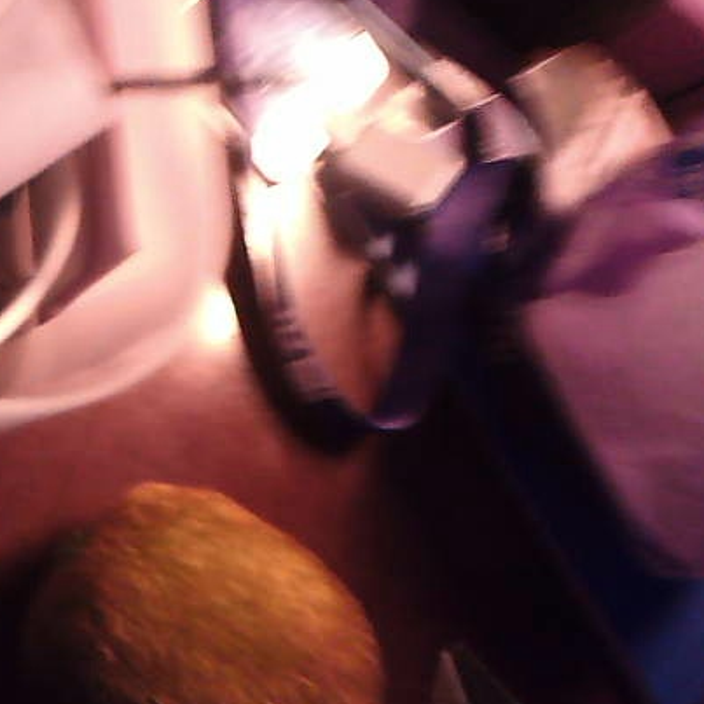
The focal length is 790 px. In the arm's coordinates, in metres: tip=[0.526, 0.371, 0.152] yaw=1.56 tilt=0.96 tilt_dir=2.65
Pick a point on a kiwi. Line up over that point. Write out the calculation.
Kiwi: at (196, 641)
Spot straight below the gripper: (12, 626)
Gap right in the picture ≈ 0.021 m
Gap up in the picture ≈ -0.002 m
Picture right, in the arm's axes = (cos(yaw), sin(yaw)) = (cos(1.56), sin(1.56)) = (0.011, 1.000)
Picture up, in the arm's axes = (-sin(yaw), cos(yaw)) = (-1.000, 0.011)
Move = gap right · picture right + gap up · picture up = 0.021 · (0.011, 1.000) + (-0.002) · (-1.000, 0.011) = (0.002, 0.021) m
Target = tip + move = (0.526, 0.371) + (0.002, 0.021) = (0.528, 0.392) m
Length of the move = √(0.002² + 0.021²) = 0.021 m
Lined up before moving (within 0.02 m)? 0.021 ≥ 0.02, so no
